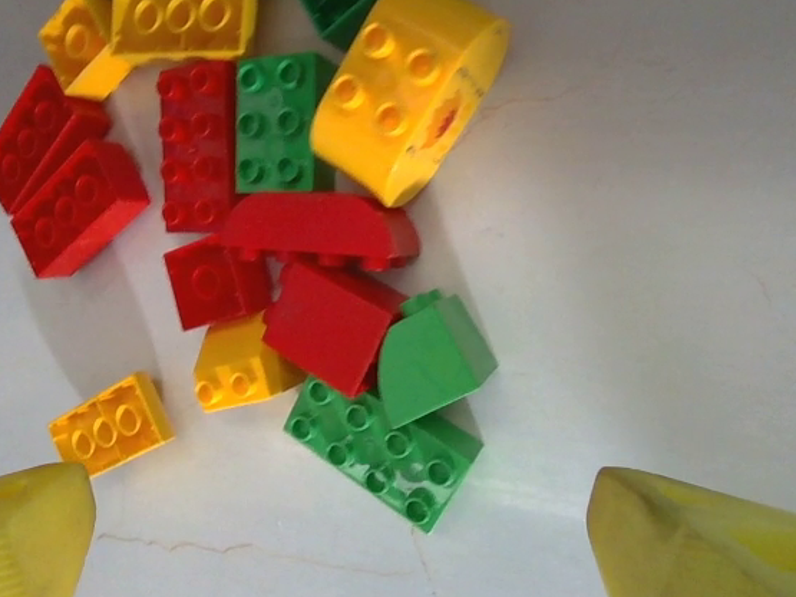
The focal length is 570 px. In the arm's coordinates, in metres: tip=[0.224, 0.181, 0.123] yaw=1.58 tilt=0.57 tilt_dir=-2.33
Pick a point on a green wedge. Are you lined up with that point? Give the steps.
Green wedge: at (435, 356)
Spot straight below the gripper: (455, 386)
Gap right in the picture ≈ -0.006 m
Gap up in the picture ≈ 0.008 m
Picture right, in the arm's axes = (cos(yaw), sin(yaw)) = (cos(1.58), sin(1.58)) = (-0.009, 1.000)
Picture up, in the arm's axes = (-sin(yaw), cos(yaw)) = (-1.000, -0.009)
Move = gap right × picture right + gap up × picture up = -0.006 × (-0.009, 1.000) + 0.008 × (-1.000, -0.009) = (-0.008, -0.006) m
New position = tip + move = (0.224, 0.181) + (-0.008, -0.006) = (0.216, 0.175) m
Length of the move = √((-0.008)² + (-0.006)²) = 0.010 m
Lined up (within 0.02 m)? 0.010 < 0.02, so yes
